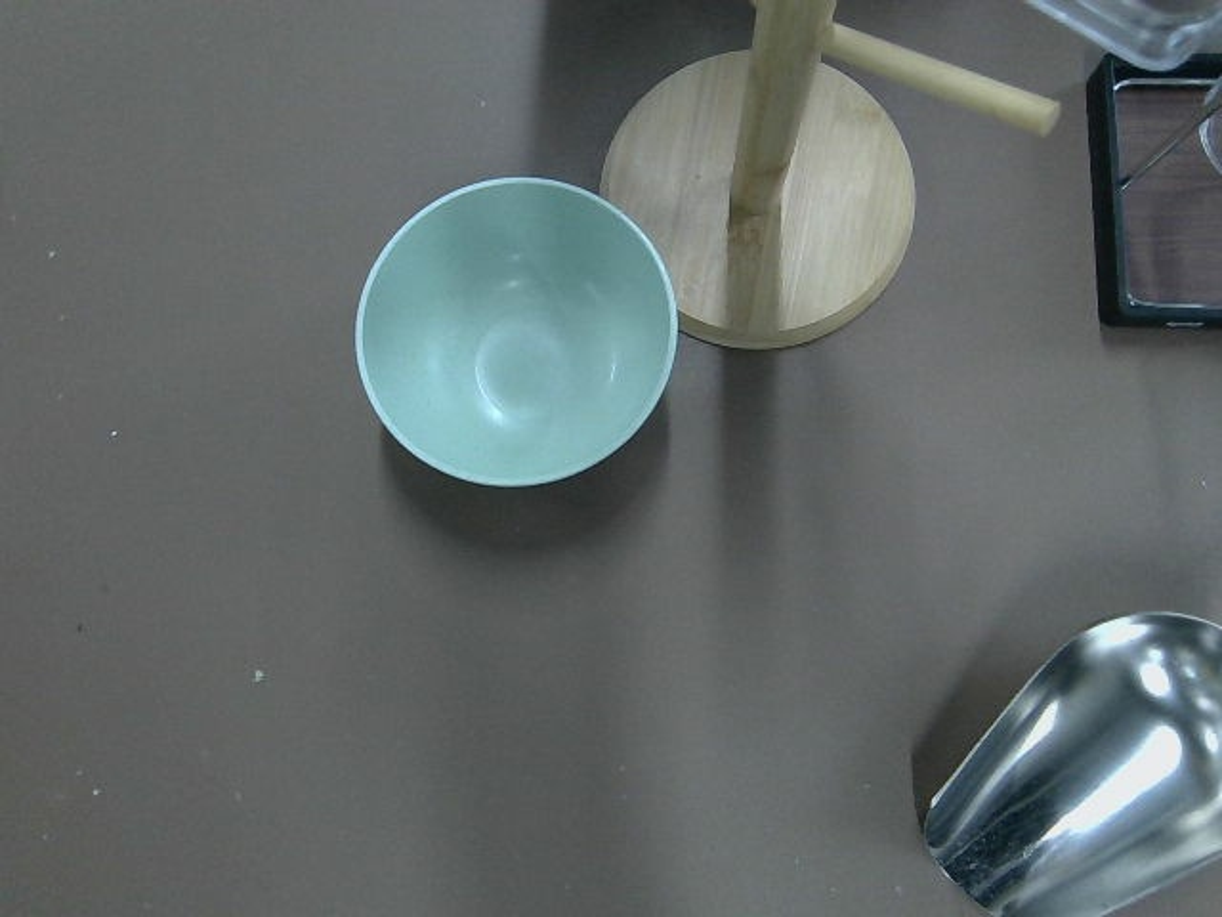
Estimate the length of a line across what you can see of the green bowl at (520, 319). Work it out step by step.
Actual span: about 13.3 cm
Edge pixels: (356, 331), (676, 331)
Span in the image = 676 - 356 = 320 px
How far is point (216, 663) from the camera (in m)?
0.403
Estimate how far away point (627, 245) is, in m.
0.378
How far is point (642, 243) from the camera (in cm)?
37.1
